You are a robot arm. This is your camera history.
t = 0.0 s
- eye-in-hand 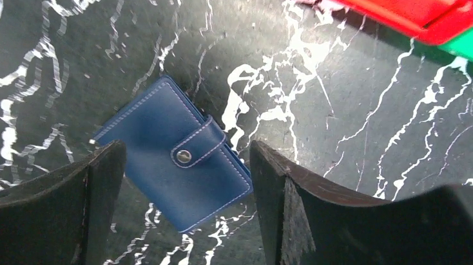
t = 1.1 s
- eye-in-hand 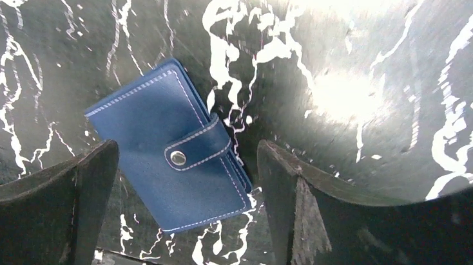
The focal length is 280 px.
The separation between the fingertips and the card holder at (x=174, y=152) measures 1 inch.
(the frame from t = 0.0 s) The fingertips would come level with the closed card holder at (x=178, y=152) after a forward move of 1 inch.
